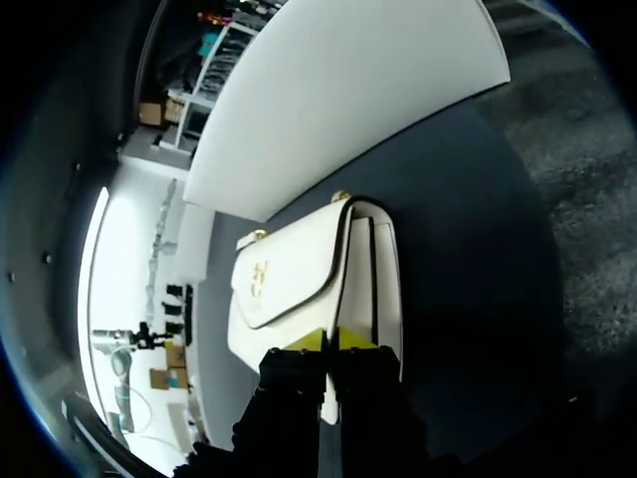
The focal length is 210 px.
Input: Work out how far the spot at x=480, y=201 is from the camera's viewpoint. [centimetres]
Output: 10.7
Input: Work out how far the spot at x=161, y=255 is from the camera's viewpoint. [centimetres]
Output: 242.0
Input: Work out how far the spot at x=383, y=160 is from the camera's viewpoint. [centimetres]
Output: 17.6
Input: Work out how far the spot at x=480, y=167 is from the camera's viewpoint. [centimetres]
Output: 10.8
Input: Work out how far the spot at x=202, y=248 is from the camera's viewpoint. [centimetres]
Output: 76.3
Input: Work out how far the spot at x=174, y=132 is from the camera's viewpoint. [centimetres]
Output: 255.7
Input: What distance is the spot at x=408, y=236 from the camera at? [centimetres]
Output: 14.5
